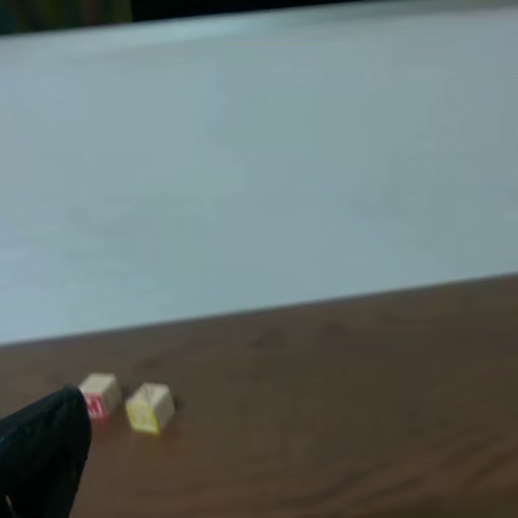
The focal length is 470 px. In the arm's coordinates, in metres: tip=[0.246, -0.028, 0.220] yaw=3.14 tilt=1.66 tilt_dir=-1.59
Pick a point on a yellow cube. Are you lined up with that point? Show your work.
Yellow cube: pixel (150, 407)
Going straight down, the gripper lands: below the image
Error right in the image ≈ -0.174 m
Error up in the image ≈ 0.278 m
Image right, in the arm's axes = (cos(yaw), sin(yaw)) = (cos(3.14), sin(3.14)) = (-1.000, 0.002)
Image up, in the arm's axes = (-sin(yaw), cos(yaw)) = (-0.002, -1.000)
Move = error right * image right + error up * image up = -0.174 * (-1.000, 0.002) + 0.278 * (-0.002, -1.000) = (0.173, -0.278) m
Target = tip + move = (0.246, -0.028) + (0.173, -0.278) = (0.419, -0.306) m
Distance to move = sqrt(0.173^2 + (-0.278)^2) = 0.327 m
Lined up (within 0.02 m)? 0.327 >= 0.02, so no
